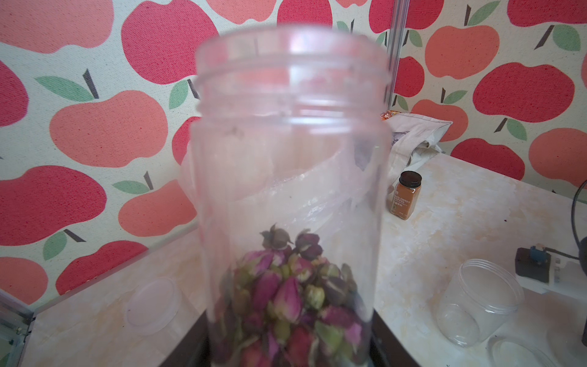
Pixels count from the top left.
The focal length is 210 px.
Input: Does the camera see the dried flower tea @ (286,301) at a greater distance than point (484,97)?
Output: no
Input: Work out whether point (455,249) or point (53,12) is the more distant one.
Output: point (455,249)
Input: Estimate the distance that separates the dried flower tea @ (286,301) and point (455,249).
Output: about 52.3 centimeters
